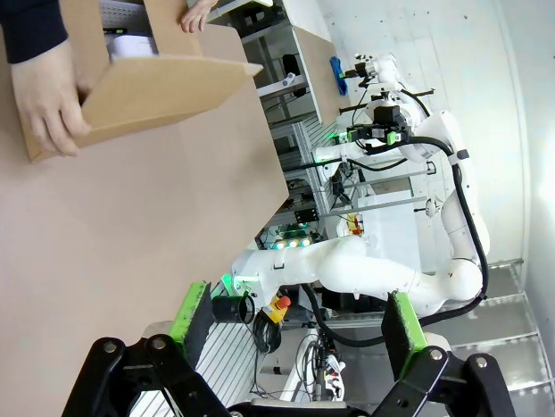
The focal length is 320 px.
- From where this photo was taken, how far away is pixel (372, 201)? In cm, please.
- 192.5 cm
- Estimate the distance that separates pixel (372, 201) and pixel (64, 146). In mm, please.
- 1818 mm
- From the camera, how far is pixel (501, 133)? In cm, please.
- 251.2 cm
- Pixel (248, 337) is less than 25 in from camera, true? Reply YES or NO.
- NO
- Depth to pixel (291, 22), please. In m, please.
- 1.553 m
